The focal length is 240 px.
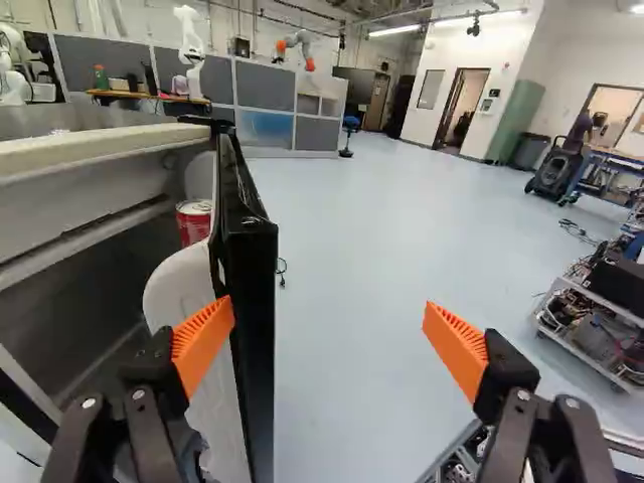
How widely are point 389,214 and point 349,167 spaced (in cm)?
192.0

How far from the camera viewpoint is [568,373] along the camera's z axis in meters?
1.075

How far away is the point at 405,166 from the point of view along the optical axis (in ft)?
15.532

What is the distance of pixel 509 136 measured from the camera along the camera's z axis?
6.233 metres

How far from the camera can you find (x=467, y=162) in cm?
636.0

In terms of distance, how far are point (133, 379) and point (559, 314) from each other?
163.7 centimetres

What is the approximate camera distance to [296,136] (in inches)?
153.65

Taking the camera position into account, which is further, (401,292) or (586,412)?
(401,292)

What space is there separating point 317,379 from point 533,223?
10.608 feet

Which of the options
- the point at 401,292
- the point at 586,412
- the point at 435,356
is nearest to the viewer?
the point at 586,412

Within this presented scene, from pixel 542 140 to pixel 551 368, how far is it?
23.924 feet

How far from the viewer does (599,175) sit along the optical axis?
11.498 ft

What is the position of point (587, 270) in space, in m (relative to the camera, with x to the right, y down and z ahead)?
(1.194, 0.088, 1.101)

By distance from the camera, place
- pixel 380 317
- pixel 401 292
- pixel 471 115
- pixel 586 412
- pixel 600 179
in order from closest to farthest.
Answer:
pixel 586 412
pixel 380 317
pixel 401 292
pixel 600 179
pixel 471 115

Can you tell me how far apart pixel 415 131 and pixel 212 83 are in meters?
6.863

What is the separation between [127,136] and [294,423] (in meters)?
0.841

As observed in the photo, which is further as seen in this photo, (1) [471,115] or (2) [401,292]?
(1) [471,115]

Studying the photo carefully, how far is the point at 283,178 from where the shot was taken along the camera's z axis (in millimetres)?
3031

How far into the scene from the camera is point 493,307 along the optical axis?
1.419m

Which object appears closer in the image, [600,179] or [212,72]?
[212,72]

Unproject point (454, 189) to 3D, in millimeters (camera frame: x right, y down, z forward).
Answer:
(1879, -953, 3700)

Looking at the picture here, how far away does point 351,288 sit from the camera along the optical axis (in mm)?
1381

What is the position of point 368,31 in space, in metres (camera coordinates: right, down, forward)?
(1.223, -7.413, 7.979)
